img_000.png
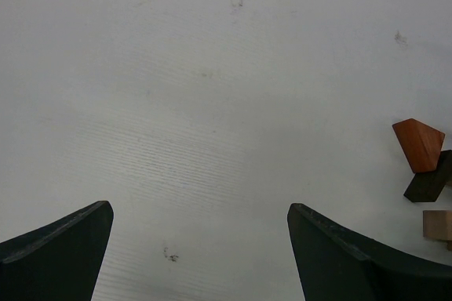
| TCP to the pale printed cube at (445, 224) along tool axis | 8 centimeters |
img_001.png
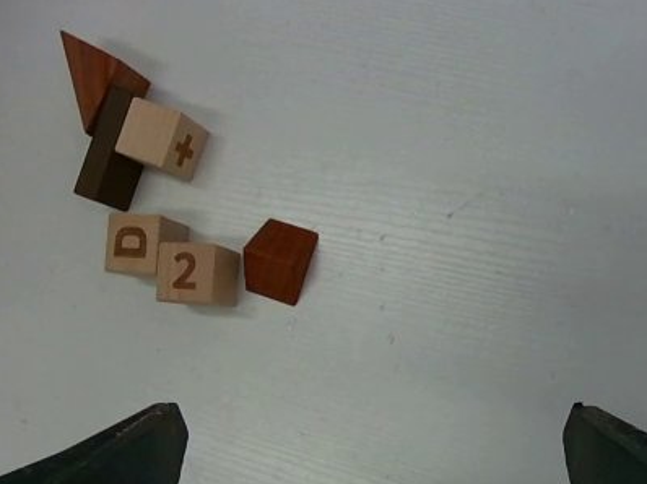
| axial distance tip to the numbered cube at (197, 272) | 14 centimeters |
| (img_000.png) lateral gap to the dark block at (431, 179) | Right: 23 centimeters |
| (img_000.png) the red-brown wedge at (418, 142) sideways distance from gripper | Right: 22 centimeters |
